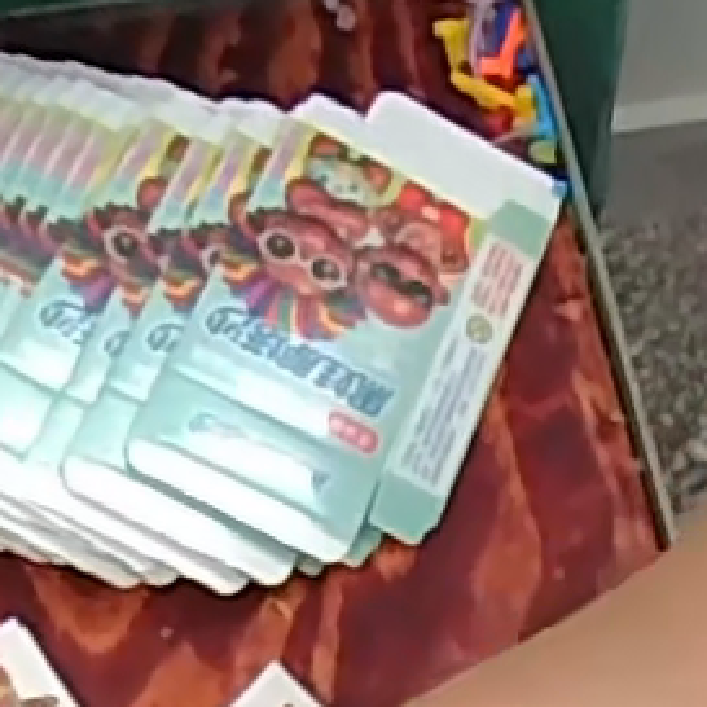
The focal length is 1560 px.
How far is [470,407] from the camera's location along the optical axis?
0.437 meters

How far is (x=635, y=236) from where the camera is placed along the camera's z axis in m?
1.199

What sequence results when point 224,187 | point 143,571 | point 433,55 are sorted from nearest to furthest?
point 143,571, point 224,187, point 433,55

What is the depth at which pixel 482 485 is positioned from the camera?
0.426 meters

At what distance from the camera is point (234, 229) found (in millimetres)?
434

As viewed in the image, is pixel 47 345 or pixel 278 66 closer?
pixel 47 345

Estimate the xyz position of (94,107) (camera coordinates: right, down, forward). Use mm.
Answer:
(-72, -69, 449)

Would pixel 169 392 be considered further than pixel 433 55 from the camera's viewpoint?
No

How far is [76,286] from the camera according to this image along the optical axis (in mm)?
418

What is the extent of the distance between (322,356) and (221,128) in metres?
0.076

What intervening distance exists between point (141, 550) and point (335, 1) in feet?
0.700

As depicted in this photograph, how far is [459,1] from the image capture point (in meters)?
0.523

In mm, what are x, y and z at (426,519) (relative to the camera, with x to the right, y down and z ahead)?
(20, 45, 420)

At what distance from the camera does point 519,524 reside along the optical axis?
1.370ft

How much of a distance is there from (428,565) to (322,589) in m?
0.029

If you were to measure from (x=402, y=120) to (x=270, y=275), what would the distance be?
0.240 feet

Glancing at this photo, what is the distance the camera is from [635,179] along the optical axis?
1.158 m

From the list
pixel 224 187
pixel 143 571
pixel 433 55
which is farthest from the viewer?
pixel 433 55

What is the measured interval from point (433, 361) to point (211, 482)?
7.6 centimetres

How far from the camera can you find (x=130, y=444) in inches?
15.62

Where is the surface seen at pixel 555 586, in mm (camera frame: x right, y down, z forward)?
(54, 62, 409)
